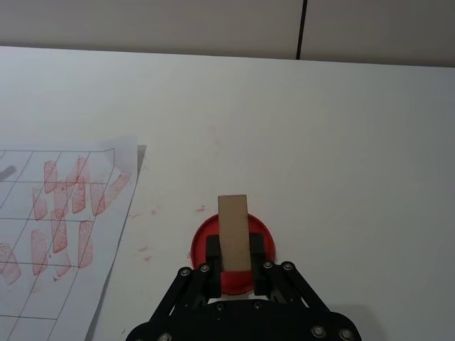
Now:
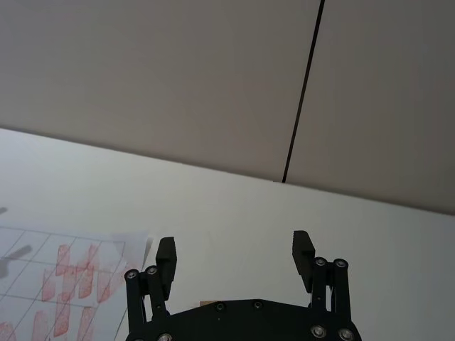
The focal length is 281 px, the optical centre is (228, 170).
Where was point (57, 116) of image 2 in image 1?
[13, 16]
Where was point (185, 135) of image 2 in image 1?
[170, 16]
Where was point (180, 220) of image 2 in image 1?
[176, 118]
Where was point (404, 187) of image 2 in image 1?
out of view
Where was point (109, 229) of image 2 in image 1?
[95, 139]
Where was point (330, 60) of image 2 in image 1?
out of view
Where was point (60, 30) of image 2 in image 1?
out of view
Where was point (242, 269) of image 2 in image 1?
[255, 164]
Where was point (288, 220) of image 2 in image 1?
[308, 103]
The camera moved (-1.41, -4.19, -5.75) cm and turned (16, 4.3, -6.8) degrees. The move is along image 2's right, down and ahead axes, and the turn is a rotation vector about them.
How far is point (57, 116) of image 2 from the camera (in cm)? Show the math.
Same point in image 1: (13, 16)
Lens distortion: small
Without the rotation = (13, 16) rotated by (-16, -4.3, 6.8) degrees = (20, 78)
Disparity in y = 78 - 116 = -38 px
Pixels from centre = 78 - 170 = -92 px
Depth = (focal length * move down - pixels from centre * move ahead) / disparity = (281 * (-4.19) - (-92) * (-5.75)) / (-38) = (-1177.39 - 529) / (-38) = -1706.39 / (-38) = 44.9 cm
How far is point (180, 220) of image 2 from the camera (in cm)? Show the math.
Same point in image 1: (176, 118)
Lens distortion: small
Without the rotation = (176, 118) rotated by (-16, -4.3, 6.8) degrees = (157, 190)
Disparity in y = 190 - 220 = -30 px
Pixels from centre = 190 - 170 = 20 px
Depth = (focal length * move down - pixels from centre * move ahead) / disparity = (281 * (-4.19) - 20 * (-5.75)) / (-30) = (-1177.39 - (-115)) / (-30) = -1062.39 / (-30) = 35.4 cm
